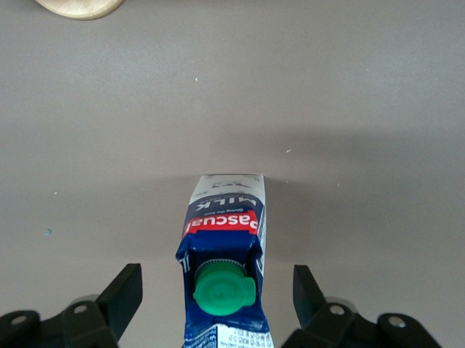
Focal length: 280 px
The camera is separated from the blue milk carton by seventeen centimetres.
